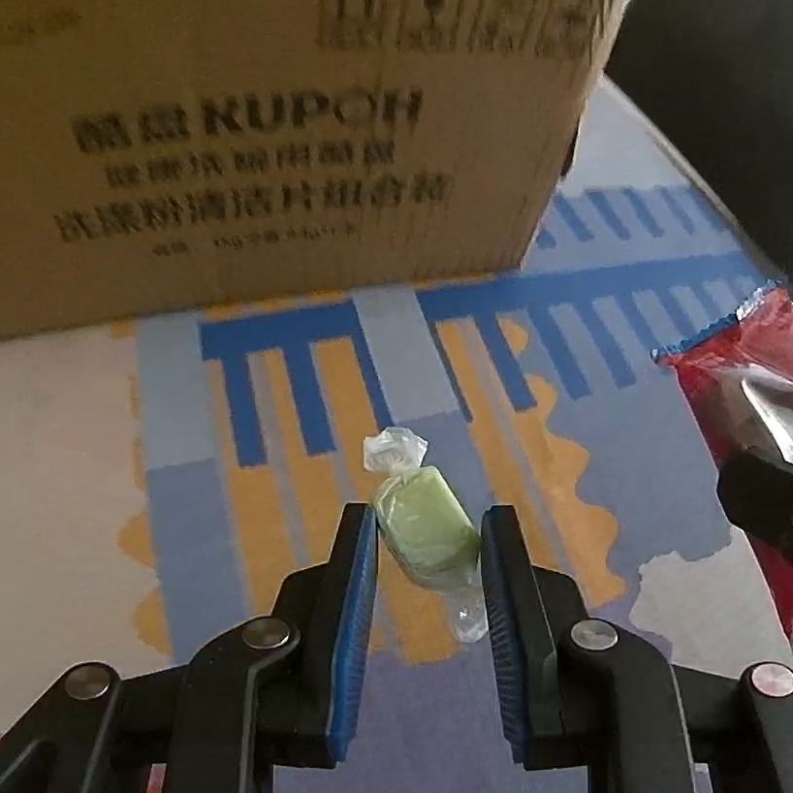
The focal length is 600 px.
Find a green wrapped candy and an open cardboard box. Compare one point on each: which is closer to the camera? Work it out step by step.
Green wrapped candy: at (427, 528), depth ≈ 12.1 cm
Open cardboard box: at (242, 102), depth ≈ 14.8 cm
Comparison: 12.1 < 14.8
Closer to the camera: green wrapped candy
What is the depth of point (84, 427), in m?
0.184
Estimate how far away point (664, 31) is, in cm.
61.7
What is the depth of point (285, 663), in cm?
7.6
